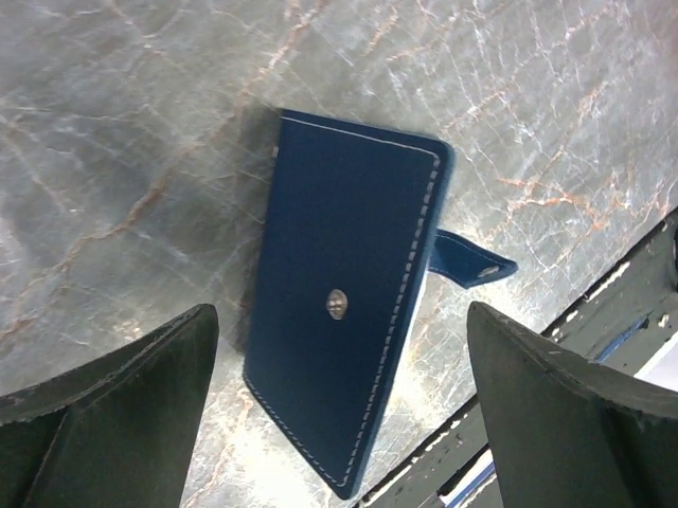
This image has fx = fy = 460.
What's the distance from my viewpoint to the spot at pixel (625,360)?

roughly 35.1 centimetres

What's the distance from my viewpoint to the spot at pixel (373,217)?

roughly 13.1 centimetres

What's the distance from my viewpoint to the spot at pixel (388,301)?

roughly 12.7 centimetres

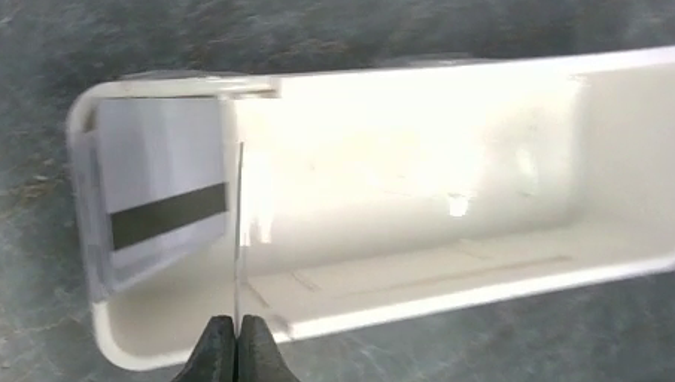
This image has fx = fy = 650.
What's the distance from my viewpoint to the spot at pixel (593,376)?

roughly 39.8 centimetres

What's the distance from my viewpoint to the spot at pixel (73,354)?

roughly 26.2 centimetres

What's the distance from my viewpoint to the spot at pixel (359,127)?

roughly 30.2 centimetres

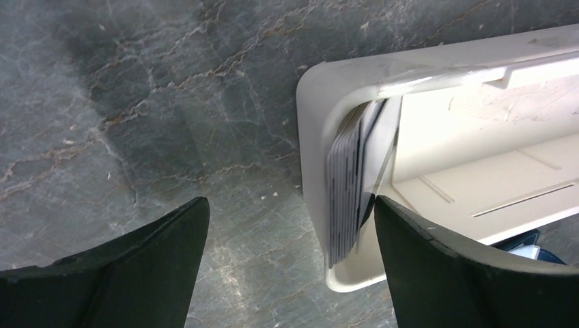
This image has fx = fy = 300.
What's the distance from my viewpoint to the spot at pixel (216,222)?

roughly 17.1 centimetres

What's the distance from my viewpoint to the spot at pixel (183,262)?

roughly 11.2 centimetres

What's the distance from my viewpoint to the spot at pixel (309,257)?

roughly 21.2 centimetres

